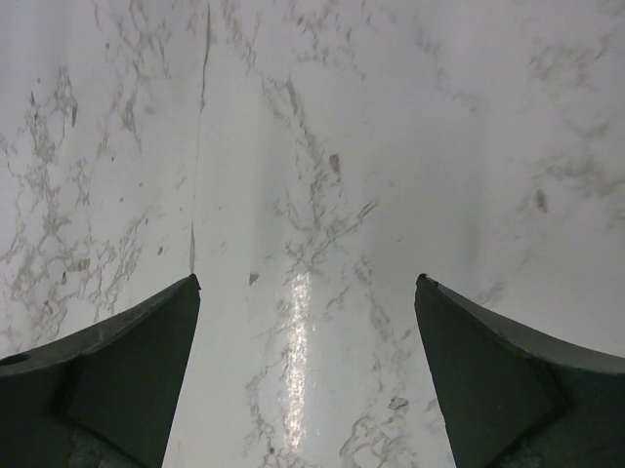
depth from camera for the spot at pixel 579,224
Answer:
Looks like 21.5 cm.
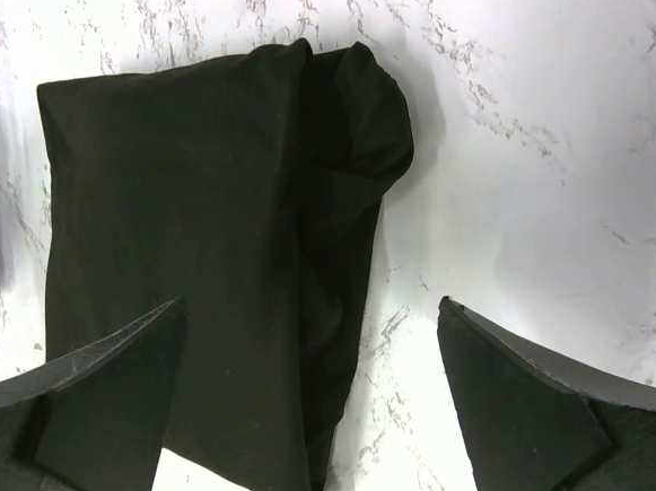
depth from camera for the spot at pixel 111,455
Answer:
Looks like 9.3 cm.
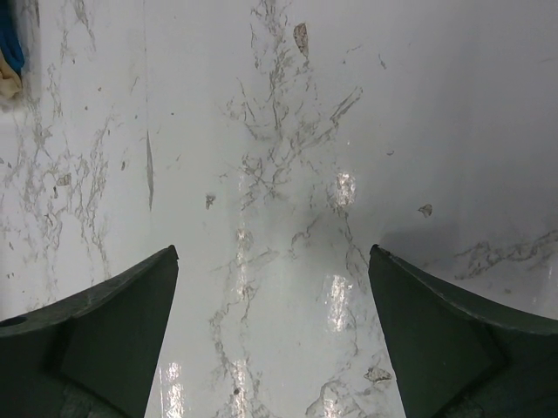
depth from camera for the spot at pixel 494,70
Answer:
Looks like 12.0 cm.
